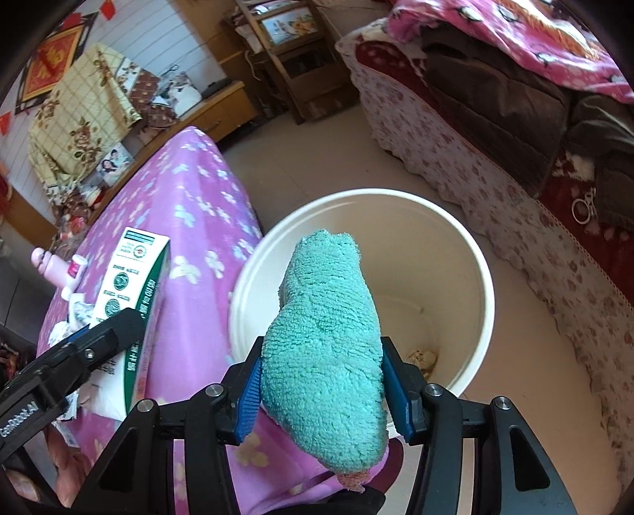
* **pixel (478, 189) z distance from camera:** 423 millimeters
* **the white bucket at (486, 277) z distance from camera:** 176 millimeters
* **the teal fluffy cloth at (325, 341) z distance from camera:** 95 millimeters
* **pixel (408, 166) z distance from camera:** 704 millimeters
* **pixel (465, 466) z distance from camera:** 335 millimeters
